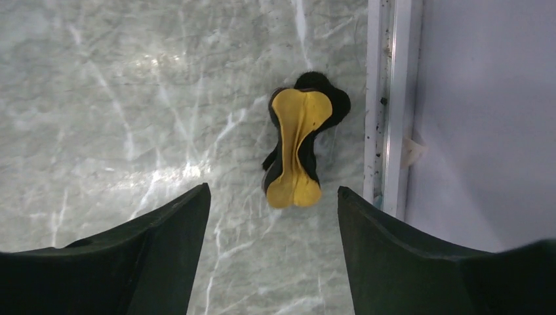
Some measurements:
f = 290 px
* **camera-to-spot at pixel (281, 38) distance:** 6.5 in.
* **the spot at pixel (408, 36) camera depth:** 6.5 in.
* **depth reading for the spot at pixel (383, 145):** 7.7 in.
